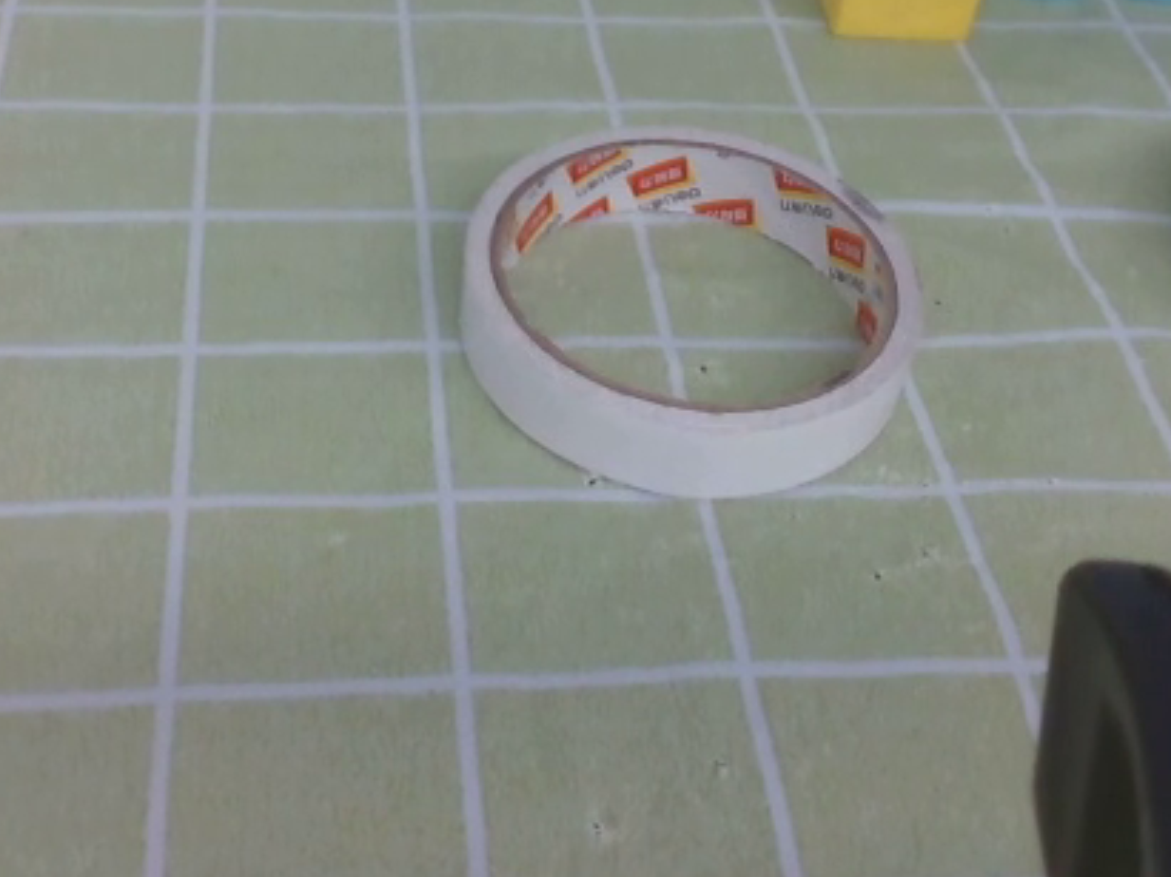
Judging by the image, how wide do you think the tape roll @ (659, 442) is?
roughly 96 millimeters
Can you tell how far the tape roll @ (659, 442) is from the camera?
roughly 345 millimeters
